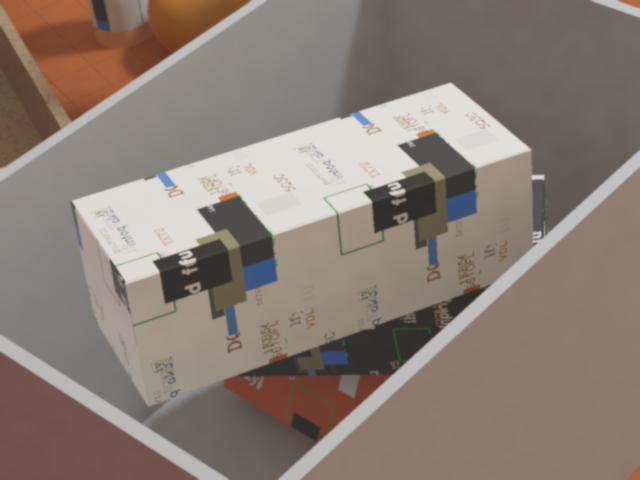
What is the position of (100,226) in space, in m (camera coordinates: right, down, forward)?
(-0.102, -0.006, 0.763)

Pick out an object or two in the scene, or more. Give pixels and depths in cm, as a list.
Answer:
- box [303, 239]: 75.4 cm

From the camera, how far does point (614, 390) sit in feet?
2.819

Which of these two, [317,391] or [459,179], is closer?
[459,179]

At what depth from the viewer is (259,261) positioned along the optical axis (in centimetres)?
74.9

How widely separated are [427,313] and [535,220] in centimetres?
7.9

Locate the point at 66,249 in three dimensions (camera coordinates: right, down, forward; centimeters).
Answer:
(-13.5, 0.5, 87.8)

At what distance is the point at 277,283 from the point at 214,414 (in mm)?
246

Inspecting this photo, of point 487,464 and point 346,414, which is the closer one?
point 487,464

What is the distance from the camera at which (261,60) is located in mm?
942

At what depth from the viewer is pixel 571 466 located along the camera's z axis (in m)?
0.854

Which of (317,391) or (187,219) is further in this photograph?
(317,391)

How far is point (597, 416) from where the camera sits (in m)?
0.855

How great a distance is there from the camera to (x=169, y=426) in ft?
3.224

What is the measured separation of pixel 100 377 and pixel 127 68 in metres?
0.405

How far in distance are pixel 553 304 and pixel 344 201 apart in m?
0.109

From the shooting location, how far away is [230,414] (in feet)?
3.232

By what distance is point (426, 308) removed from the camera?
842 mm
